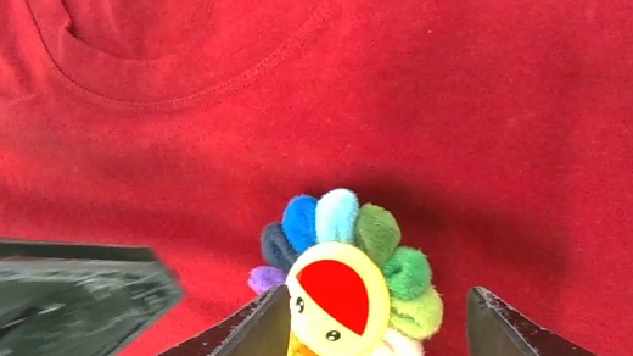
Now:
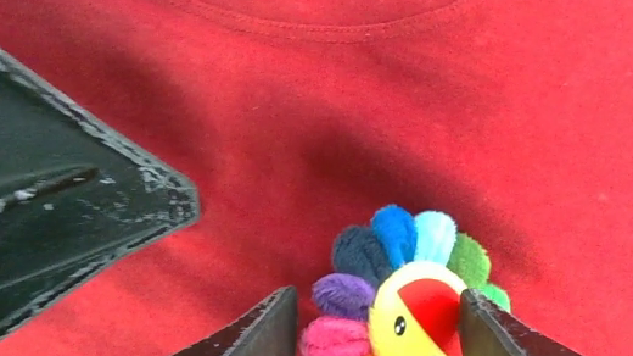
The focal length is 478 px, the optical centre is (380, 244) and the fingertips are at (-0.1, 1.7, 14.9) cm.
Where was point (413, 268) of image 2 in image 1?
[310, 253]
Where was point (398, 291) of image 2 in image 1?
[296, 276]
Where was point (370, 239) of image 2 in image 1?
[276, 234]
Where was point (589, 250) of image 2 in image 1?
[509, 181]
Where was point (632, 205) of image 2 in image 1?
[549, 118]
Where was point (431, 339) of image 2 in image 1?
[328, 314]
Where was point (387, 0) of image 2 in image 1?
[265, 38]
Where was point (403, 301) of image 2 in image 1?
[300, 284]
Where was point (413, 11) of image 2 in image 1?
[285, 36]
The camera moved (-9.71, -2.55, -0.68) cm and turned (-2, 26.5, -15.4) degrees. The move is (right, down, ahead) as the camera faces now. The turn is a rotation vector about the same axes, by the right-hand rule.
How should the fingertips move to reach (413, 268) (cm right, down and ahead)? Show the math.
In image 1: (310, 253)
Lens distortion: small
With the camera's turn undone = (310, 253) rotated by (2, -26.5, 15.4) degrees = (53, 179)
Parallax in x = 53 - 413 = -360 px
Pixels from centre = 53 - 380 = -327 px
Depth = (focal length * move right - pixels from centre * move ahead) / parallax = (478 * (-9.71) - (-327) * (-0.68)) / (-360) = (-4641.38 - 222.36) / (-360) = -4863.74 / (-360) = 13.5 cm
Right of the camera = (x - centre x) * depth / focal length = (413 - 380) * 13.5 / 478 = 0.9 cm
Down from the camera = (y - centre y) * depth / focal length = (268 - 244) * 13.5 / 478 = 0.7 cm
From the fingertips = (right, down, depth) - fingertips = (0.9, 0.7, 13.5) - (-0.1, 1.7, 14.9) = (1.0, -1.0, -1.4) cm
Would the fingertips close on that exact spot? maybe
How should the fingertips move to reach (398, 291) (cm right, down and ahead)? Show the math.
In image 1: (296, 276)
Lens distortion: small
With the camera's turn undone = (296, 276) rotated by (2, -26.5, 15.4) degrees = (25, 201)
Parallax in x = 25 - 398 = -373 px
Pixels from centre = 25 - 380 = -355 px
Depth = (focal length * move right - pixels from centre * move ahead) / parallax = (478 * (-9.71) - (-355) * (-0.68)) / (-373) = (-4641.38 - 241.4) / (-373) = -4882.78 / (-373) = 13.1 cm
Right of the camera = (x - centre x) * depth / focal length = (398 - 380) * 13.1 / 478 = 0.5 cm
Down from the camera = (y - centre y) * depth / focal length = (291 - 244) * 13.1 / 478 = 1.3 cm
From the fingertips = (right, down, depth) - fingertips = (0.5, 1.3, 13.1) - (-0.1, 1.7, 14.9) = (0.6, -0.4, -1.8) cm
Would the fingertips close on that exact spot? maybe
